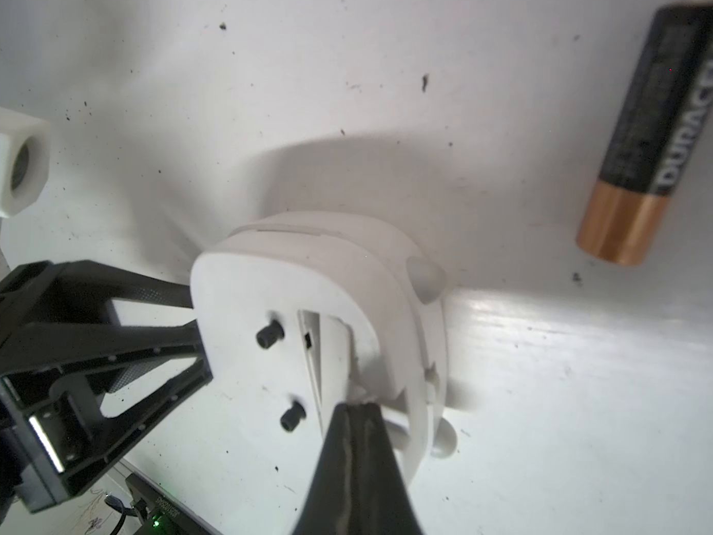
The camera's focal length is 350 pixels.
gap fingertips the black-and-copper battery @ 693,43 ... 0.106 m
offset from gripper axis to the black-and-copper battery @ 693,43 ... 0.060 m to the right / 0.087 m up
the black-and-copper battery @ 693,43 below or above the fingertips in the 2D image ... above
